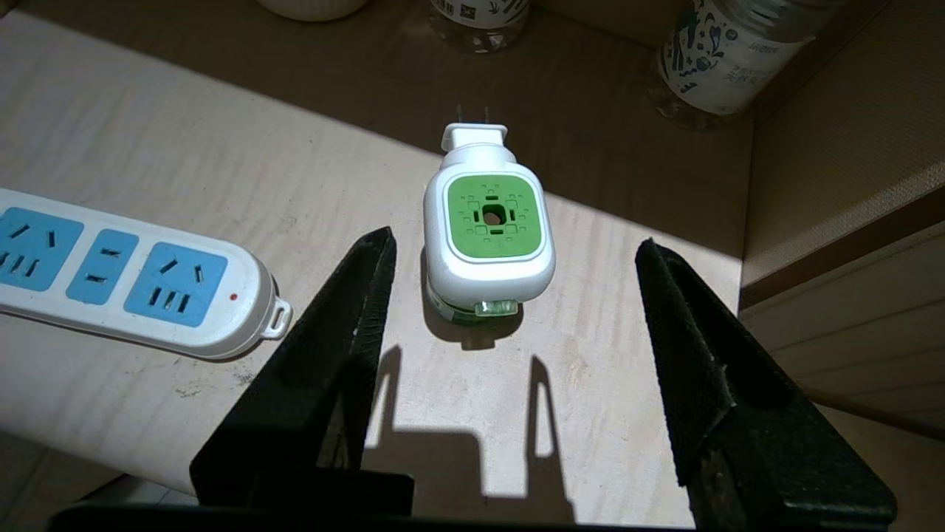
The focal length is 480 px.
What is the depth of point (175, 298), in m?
0.210
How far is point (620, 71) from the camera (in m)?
0.336
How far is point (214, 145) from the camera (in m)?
0.272
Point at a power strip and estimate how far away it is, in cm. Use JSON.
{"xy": [122, 278], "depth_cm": 21.1}
